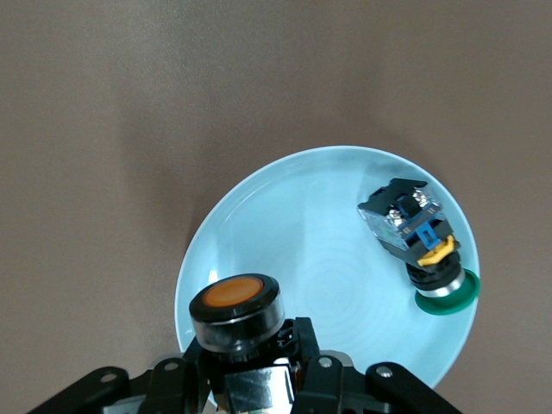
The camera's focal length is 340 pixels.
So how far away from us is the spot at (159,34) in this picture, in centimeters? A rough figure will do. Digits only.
17
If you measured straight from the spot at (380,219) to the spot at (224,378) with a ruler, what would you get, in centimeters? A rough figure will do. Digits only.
11
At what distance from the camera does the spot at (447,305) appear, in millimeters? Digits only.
192
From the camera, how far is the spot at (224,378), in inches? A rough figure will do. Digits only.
5
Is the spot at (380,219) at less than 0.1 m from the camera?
Nope
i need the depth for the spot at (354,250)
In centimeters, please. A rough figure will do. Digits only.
21
